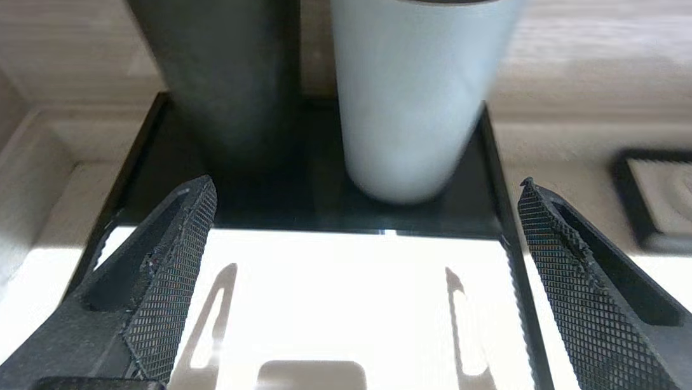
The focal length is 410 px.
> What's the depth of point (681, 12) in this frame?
approximately 251 millimeters
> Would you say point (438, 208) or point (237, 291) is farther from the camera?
point (438, 208)
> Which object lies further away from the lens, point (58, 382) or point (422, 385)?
point (422, 385)
